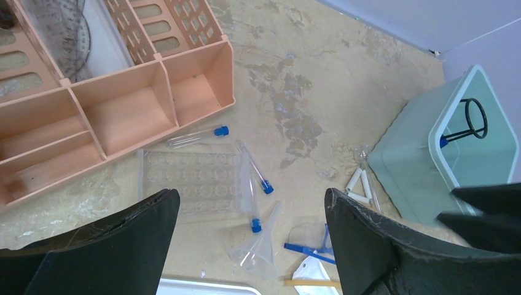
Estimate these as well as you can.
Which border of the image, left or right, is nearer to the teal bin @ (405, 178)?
Right

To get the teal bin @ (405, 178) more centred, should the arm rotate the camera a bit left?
No

